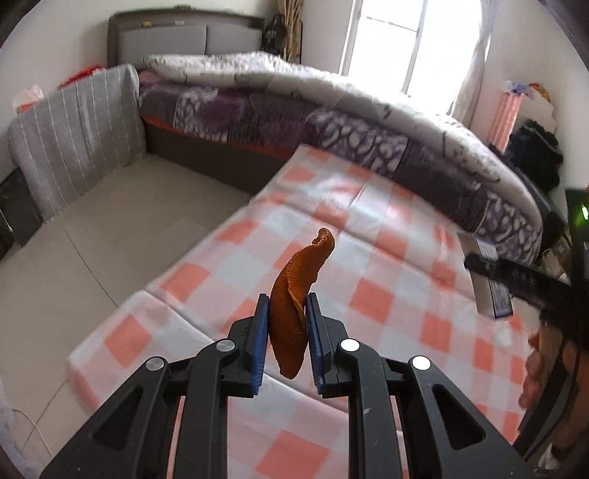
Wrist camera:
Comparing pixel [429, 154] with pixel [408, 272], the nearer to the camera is pixel [408, 272].
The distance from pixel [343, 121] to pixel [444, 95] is two hundred twenty-five centimetres.
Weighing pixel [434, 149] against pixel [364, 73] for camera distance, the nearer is pixel [434, 149].
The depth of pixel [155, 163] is ninety-seven centimetres.
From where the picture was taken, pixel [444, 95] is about one hundred seventy-five centimetres away.
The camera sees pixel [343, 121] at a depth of fifty-nine centimetres.
